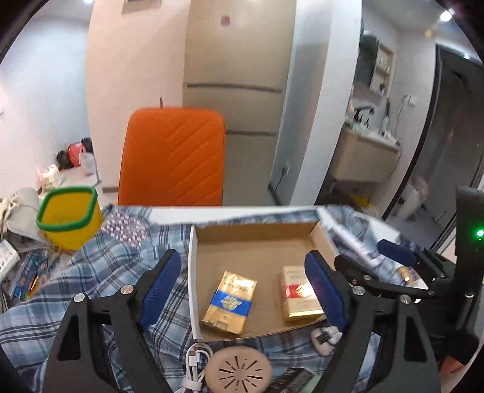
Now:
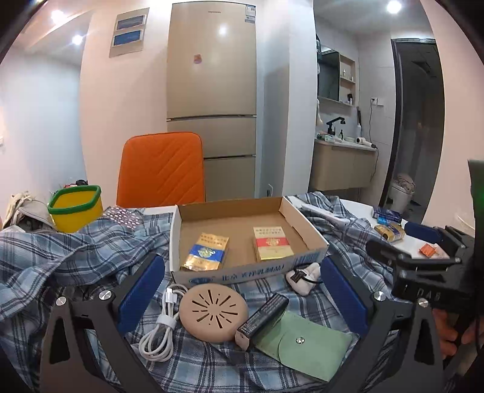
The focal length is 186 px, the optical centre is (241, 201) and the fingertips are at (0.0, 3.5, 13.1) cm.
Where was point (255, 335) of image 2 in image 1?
out of view
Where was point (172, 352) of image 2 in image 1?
out of view
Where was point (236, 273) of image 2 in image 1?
[262, 333]
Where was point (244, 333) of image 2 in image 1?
out of view
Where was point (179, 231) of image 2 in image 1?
[195, 260]
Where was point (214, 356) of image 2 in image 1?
out of view
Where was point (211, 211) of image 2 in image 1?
[234, 233]
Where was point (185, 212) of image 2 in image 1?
[203, 233]
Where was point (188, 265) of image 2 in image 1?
[211, 321]
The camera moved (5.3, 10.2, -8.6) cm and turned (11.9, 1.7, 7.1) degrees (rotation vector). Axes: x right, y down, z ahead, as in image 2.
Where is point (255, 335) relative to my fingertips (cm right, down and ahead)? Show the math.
Match in image 1: out of view, so can't triangulate
Depth by eye ≈ 13.7 cm
Right of the camera ≈ 1.3 cm
Down from the camera ≈ 12.1 cm
Offset = (right, down, depth) - fingertips = (1.3, 12.1, 13.7) - (0.0, 3.5, 13.1) = (1.3, 8.6, 0.6) cm
Is that point where the fingertips would close? no
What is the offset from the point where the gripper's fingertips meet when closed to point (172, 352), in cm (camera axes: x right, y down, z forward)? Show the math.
Match in image 1: out of view, so can't triangulate
Depth by eye ≈ 14.2 cm
Right of the camera ≈ -7.4 cm
Down from the camera ≈ 16.5 cm
Offset = (right, down, depth) - fingertips = (-7.4, 16.5, 14.2) - (0.0, 3.5, 13.1) = (-7.4, 13.0, 1.1) cm
Is that point where the fingertips would close? no
